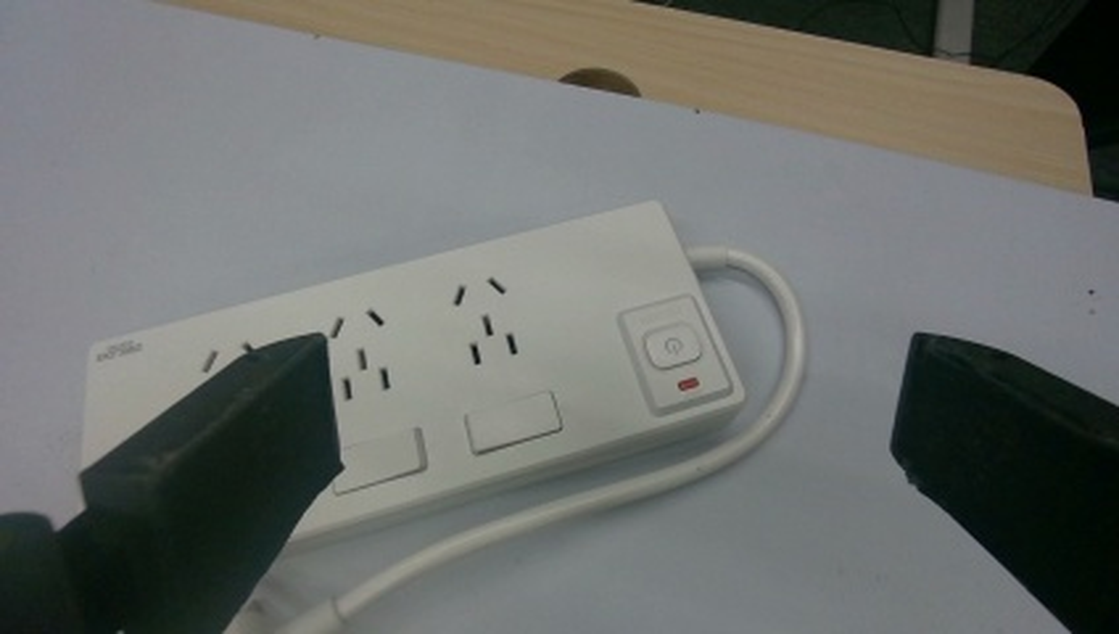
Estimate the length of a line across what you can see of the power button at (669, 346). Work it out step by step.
Physical size: about 1.7 cm
Opposite edges: (651, 353), (698, 337)
Size in pixels = sqrt((698 - 651)^2 + (353 - 337)^2) = 50 px
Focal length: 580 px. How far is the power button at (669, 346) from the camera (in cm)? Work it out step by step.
Distance = focal length * physical size / size in pixels = 580 * 1.7 / 50 = 19.7 cm
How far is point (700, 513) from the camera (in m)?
0.20
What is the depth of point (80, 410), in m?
0.21
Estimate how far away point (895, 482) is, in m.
0.20
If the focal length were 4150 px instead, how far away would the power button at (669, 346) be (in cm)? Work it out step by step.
Distance = focal length * physical size / size in pixels = 4150 * 1.7 / 50 = 141.1 cm
